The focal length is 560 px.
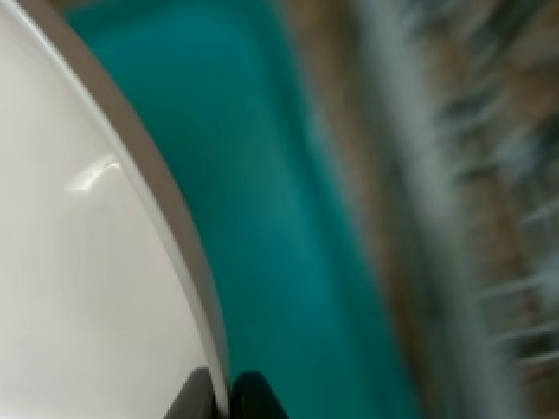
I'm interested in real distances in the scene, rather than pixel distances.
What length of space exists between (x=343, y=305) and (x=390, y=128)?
7.7 centimetres

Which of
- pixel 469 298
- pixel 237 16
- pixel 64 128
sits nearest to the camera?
pixel 64 128

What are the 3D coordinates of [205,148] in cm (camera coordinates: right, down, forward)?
(-3.5, -2.8, 25.8)

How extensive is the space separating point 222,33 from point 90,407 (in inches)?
7.21

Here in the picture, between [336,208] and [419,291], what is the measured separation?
0.048 m

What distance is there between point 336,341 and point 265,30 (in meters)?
0.142

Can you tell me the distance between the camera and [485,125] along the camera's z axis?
0.234 meters

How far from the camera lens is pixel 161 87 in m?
0.263

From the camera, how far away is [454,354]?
232 mm

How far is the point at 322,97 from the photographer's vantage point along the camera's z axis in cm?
24.7

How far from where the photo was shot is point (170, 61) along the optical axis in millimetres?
263

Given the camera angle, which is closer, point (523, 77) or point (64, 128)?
point (64, 128)

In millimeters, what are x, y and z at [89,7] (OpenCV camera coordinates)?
(-95, -101, 270)

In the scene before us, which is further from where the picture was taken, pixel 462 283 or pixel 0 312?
pixel 462 283

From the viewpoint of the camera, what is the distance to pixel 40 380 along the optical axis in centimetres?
13.4

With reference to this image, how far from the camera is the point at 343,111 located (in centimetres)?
24.6

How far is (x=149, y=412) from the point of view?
128 millimetres

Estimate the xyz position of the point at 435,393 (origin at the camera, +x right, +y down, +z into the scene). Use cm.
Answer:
(6.1, 7.3, 23.2)

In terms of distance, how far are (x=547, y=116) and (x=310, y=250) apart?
0.108 m

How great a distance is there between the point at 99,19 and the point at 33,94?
0.576 feet

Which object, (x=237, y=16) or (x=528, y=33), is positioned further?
(x=237, y=16)

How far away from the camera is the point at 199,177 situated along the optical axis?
25.7 cm

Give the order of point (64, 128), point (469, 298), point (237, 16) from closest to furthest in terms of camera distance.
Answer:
1. point (64, 128)
2. point (469, 298)
3. point (237, 16)
